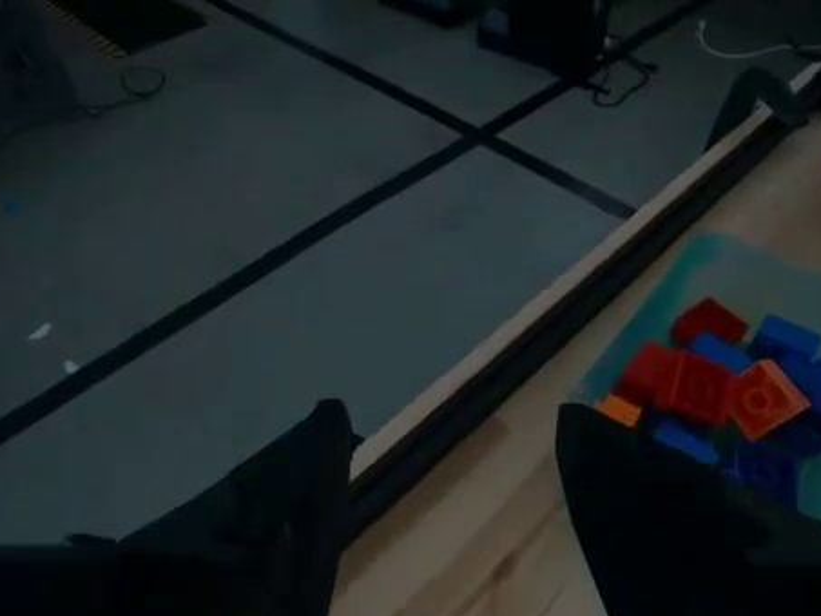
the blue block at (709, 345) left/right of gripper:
Right
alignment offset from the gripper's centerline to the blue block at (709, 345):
Right by 17 cm and down by 7 cm
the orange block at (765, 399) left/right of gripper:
Right
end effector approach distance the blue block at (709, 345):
23 cm
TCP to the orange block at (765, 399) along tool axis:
18 cm
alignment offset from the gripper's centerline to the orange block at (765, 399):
Right by 18 cm and down by 8 cm
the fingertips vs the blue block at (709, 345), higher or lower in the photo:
Lower
